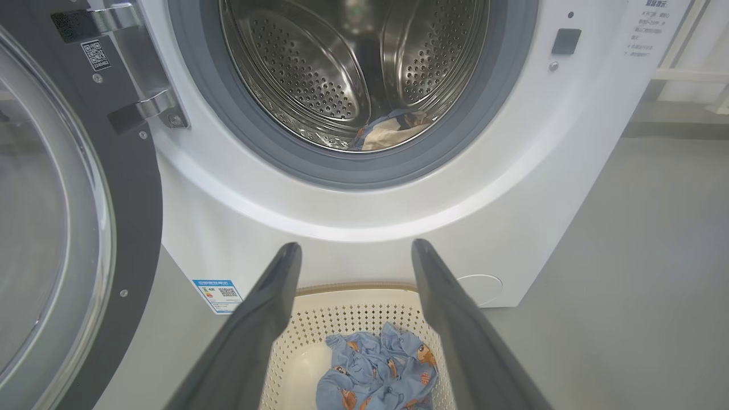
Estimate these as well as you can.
Estimate how far from the lens the washing machine door located at (73, 227) is. Round it.
approximately 18 cm

What's the length of the vector from the washing machine door located at (73, 227) to the surface at (658, 113)? Round it.
approximately 178 cm

Is the surface at (568, 277) nearer the camera than the surface at (193, 46) is?
no

